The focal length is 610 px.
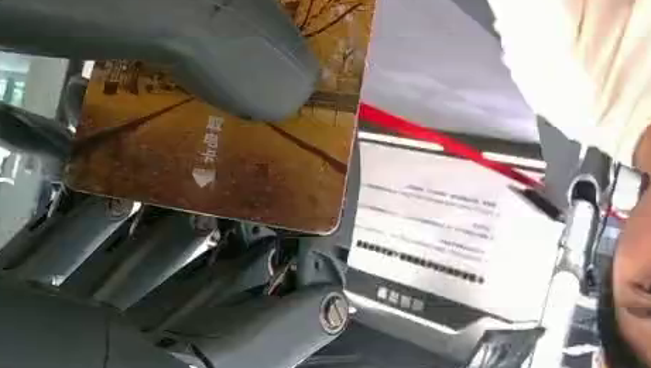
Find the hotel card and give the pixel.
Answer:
(291, 164)

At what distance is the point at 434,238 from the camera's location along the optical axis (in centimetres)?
717.8

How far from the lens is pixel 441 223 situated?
7.169 metres

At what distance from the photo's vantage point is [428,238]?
7.224 meters

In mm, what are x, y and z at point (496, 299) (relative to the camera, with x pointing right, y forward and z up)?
(1817, 6624, -1235)

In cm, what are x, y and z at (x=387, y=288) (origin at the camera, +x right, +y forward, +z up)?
(73.7, 740.0, -125.2)

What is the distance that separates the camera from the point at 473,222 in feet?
22.814

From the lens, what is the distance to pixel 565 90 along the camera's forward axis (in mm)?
685

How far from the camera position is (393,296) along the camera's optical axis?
7323 mm

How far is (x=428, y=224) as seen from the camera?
7257 millimetres

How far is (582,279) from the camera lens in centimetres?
185.3
